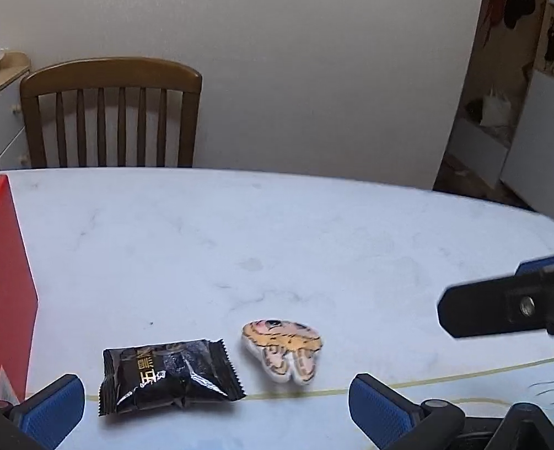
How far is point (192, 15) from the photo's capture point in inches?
37.41

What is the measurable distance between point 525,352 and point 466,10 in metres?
1.163

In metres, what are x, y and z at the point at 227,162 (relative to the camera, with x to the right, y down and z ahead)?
(-0.142, -0.183, 1.196)

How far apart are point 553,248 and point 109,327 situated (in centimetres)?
57.5

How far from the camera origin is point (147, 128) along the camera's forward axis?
1035 mm

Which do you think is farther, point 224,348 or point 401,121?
point 401,121

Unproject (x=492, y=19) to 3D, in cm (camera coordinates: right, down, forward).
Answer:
(165.5, -157.4, 251.3)

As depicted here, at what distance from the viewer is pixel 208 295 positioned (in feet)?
1.016

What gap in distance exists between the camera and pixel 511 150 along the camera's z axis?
2.358 m

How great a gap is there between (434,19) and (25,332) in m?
1.285

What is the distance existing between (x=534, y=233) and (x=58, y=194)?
0.629 m

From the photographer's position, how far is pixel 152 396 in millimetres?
202

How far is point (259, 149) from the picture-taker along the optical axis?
1199mm

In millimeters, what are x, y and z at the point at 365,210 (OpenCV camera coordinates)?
(102, -17, 467)

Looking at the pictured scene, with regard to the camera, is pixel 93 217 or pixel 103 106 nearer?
pixel 93 217

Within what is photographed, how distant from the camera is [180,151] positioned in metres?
1.034

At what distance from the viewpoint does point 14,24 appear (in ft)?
2.676

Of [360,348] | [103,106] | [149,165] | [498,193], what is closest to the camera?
[360,348]

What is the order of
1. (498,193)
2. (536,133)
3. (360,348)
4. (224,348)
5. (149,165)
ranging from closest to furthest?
(224,348) → (360,348) → (149,165) → (536,133) → (498,193)

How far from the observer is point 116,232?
357mm

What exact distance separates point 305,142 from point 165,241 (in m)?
0.919

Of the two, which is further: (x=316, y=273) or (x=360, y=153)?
(x=360, y=153)

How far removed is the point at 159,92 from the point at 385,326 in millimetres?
879
